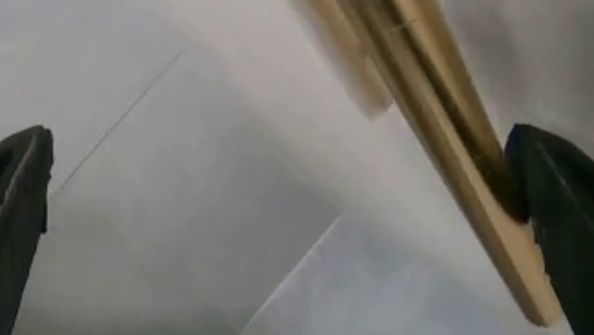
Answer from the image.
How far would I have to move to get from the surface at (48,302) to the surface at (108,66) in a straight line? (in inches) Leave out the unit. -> 11.1
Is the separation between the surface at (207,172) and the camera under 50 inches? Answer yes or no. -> Yes
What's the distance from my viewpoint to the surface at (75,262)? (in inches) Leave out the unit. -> 25.8
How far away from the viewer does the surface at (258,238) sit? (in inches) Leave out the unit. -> 31.6
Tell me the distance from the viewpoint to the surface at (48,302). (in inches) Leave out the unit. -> 26.0
